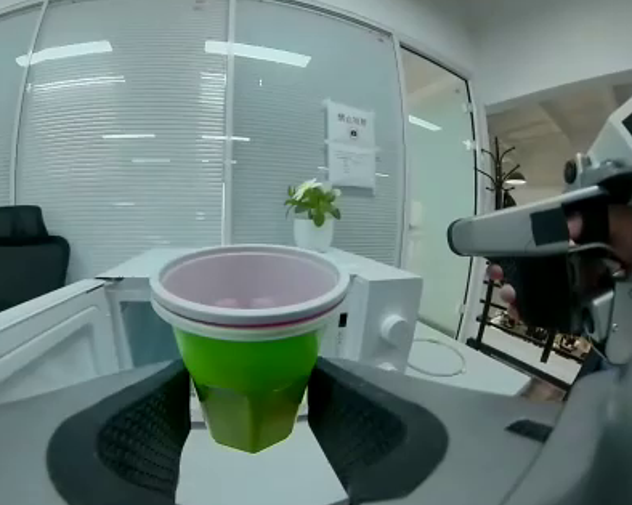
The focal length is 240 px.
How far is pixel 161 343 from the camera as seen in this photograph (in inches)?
11.70

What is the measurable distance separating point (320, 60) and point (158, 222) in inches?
51.78

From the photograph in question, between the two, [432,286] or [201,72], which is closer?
[201,72]

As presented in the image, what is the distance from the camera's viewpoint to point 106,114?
0.773m

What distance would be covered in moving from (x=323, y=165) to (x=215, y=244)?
0.731m

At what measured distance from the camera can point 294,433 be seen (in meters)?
0.352

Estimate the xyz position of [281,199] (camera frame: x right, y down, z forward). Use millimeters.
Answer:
(-175, -279, 1249)

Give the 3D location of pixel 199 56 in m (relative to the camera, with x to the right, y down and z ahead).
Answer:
(-0.536, -1.028, 0.933)

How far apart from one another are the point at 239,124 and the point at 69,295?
3.827 feet

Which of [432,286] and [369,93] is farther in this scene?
[432,286]

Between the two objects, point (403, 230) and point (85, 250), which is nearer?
point (85, 250)

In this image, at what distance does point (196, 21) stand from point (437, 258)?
2.273 m

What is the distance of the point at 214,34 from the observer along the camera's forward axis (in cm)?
94.1

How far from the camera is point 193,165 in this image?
3.343 feet

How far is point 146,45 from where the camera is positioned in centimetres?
79.2

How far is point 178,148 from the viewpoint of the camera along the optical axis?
3.190 feet

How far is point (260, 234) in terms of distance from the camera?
4.019ft

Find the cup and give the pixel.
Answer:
(252, 351)
